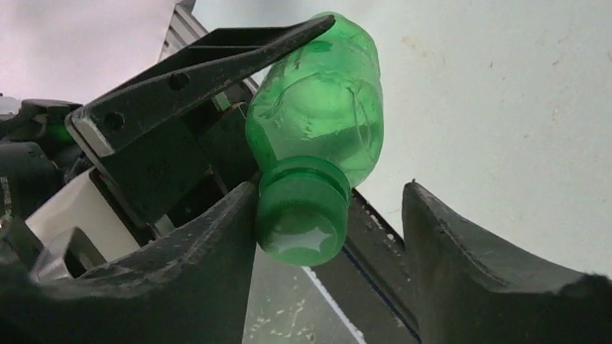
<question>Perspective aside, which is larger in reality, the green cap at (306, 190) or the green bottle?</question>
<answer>The green bottle</answer>
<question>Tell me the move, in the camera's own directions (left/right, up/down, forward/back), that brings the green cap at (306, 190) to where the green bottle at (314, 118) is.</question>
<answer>Right by 1 millimeter; up by 24 millimeters; forward by 38 millimeters</answer>
